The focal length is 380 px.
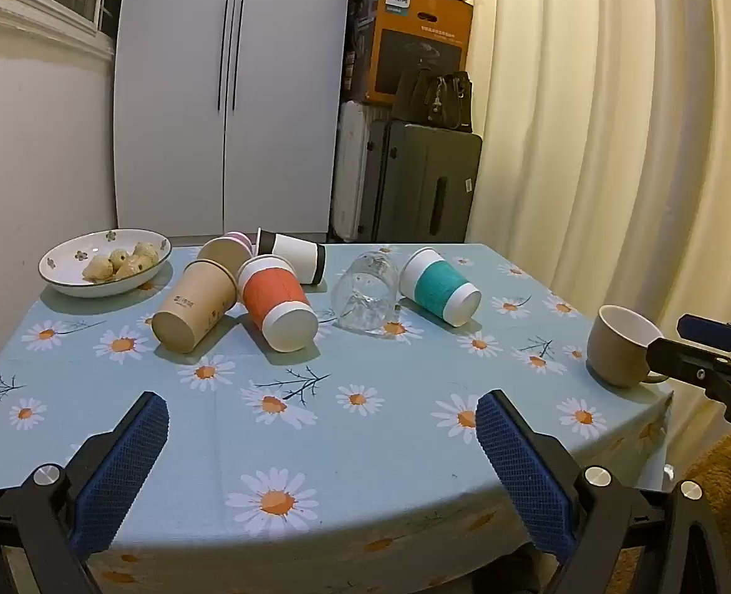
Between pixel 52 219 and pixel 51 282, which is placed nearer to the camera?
pixel 51 282

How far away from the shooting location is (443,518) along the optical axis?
0.260 m

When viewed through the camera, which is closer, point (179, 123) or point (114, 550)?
point (114, 550)

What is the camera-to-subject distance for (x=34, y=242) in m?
0.738

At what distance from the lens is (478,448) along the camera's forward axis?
11.78 inches

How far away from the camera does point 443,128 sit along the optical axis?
1290mm

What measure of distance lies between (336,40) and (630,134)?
1.273m

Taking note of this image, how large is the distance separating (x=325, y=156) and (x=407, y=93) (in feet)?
1.805

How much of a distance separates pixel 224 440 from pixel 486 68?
154.2 centimetres

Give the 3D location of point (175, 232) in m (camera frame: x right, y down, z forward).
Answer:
(-0.871, -0.297, 1.607)

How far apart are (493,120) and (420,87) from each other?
0.305 m

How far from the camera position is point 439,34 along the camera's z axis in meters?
1.291

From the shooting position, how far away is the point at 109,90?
121.1 centimetres

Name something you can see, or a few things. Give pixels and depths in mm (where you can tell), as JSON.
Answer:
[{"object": "daisy tablecloth", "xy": [323, 419], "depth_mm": 309}, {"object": "teal-sleeved cup", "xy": [438, 286], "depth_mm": 466}, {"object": "tan mug", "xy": [624, 346], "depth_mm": 360}, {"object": "clear glass", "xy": [364, 290]}, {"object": "brown paper cup", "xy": [191, 311], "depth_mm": 340}, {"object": "black-and-white cup", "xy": [290, 252]}]

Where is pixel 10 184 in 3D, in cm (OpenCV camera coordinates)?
(-81.6, -26.3, 57.9)

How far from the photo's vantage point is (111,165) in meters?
1.383

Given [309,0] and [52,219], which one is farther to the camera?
[309,0]

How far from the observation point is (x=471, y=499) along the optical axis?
0.260 metres
